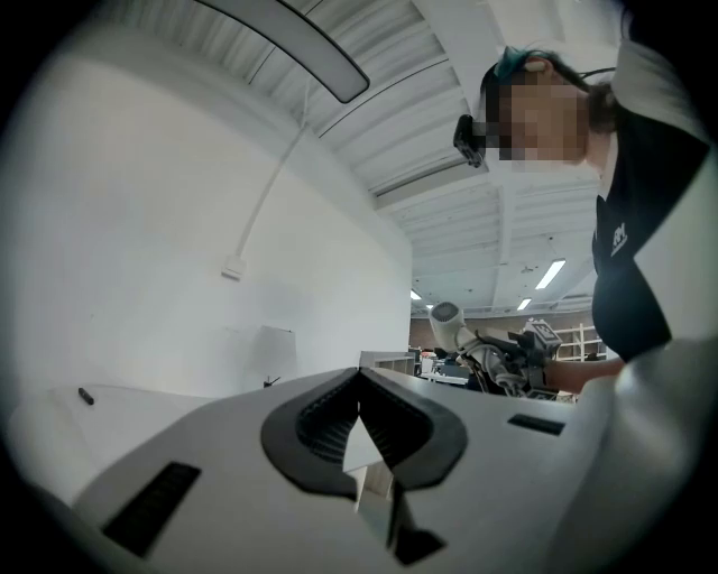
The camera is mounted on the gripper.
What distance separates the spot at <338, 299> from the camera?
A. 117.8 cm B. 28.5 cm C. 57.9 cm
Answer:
A. 117.8 cm
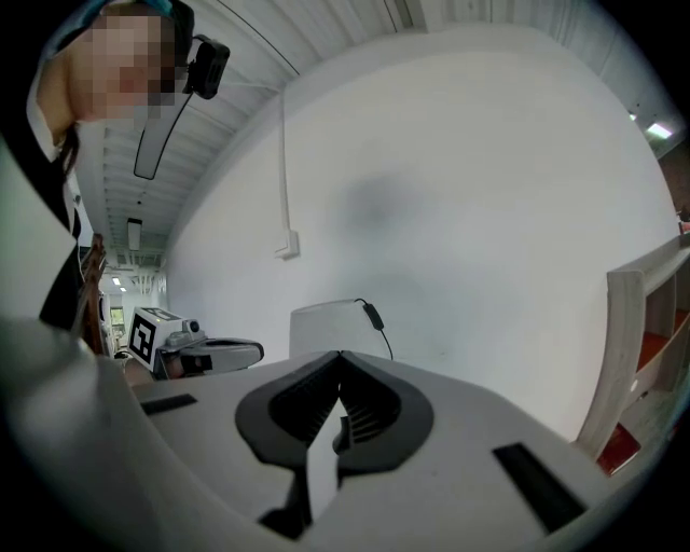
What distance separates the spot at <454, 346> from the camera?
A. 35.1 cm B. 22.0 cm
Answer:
A. 35.1 cm
